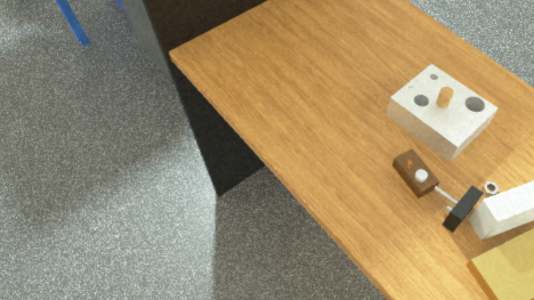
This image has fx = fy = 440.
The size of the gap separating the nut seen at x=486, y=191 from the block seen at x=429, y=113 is 80 mm.
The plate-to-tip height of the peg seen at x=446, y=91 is 36 mm.
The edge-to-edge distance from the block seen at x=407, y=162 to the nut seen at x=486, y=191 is 89 mm.
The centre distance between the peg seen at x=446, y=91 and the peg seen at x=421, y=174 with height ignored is 169 mm.
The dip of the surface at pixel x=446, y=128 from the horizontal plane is 1°.
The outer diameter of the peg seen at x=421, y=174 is 22 mm.
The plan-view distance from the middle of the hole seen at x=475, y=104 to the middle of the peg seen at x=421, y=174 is 201 mm.
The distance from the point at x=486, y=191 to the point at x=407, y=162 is 163 mm.
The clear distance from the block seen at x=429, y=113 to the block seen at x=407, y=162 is 47 mm.
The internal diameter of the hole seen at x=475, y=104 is 41 mm.
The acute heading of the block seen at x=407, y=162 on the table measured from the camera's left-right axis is 64°.
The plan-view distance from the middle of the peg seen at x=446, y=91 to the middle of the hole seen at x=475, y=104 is 67 mm.
